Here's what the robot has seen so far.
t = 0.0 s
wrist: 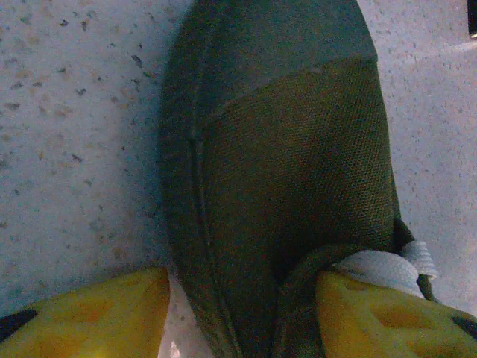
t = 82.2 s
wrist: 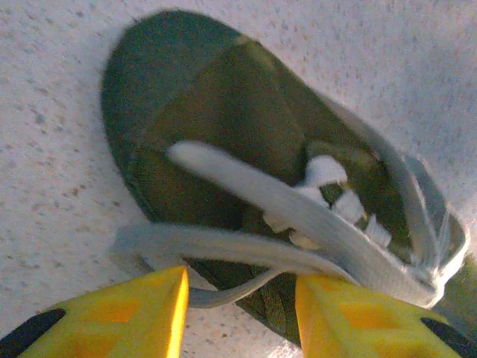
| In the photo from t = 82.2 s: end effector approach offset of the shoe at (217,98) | 2.1 inches. |
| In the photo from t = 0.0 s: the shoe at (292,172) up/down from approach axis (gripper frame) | Up by 1.2 inches. |
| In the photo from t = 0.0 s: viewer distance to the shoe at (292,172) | 3.7 inches. |
